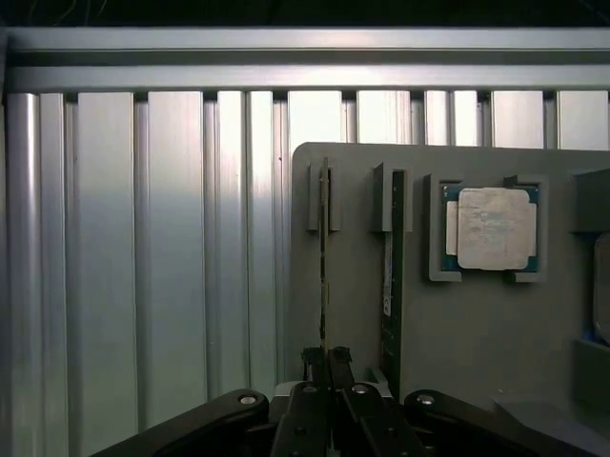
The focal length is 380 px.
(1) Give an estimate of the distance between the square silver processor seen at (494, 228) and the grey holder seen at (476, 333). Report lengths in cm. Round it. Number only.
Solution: 6
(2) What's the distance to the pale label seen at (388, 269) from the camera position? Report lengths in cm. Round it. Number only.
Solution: 20
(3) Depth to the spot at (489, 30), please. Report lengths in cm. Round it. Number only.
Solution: 22
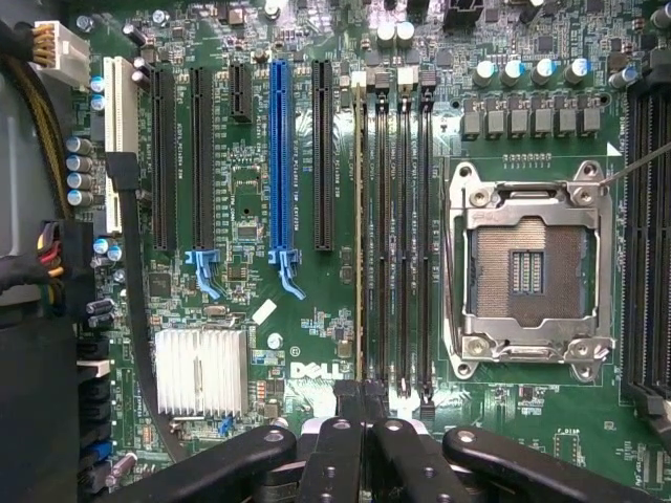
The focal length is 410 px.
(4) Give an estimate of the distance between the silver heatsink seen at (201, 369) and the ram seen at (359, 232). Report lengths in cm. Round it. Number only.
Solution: 10
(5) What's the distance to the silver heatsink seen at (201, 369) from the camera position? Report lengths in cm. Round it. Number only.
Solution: 20
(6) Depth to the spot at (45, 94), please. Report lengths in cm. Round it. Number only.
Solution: 20
